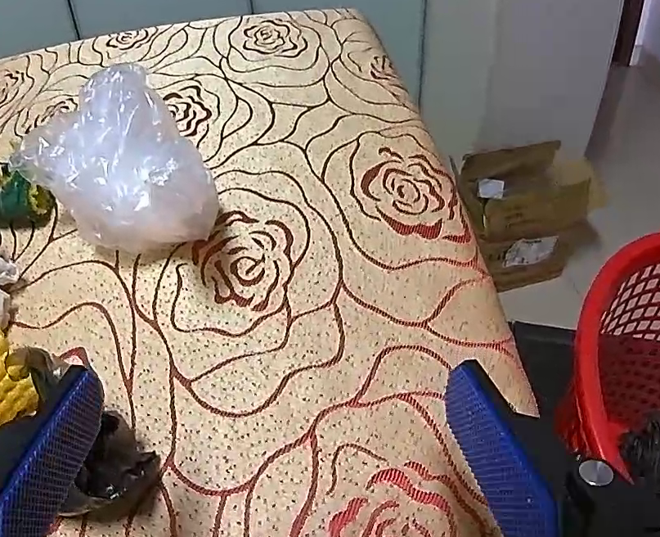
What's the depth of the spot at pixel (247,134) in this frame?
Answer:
30.3cm
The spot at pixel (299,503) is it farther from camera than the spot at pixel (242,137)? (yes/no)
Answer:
no
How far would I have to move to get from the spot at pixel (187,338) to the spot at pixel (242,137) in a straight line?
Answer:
14.7cm
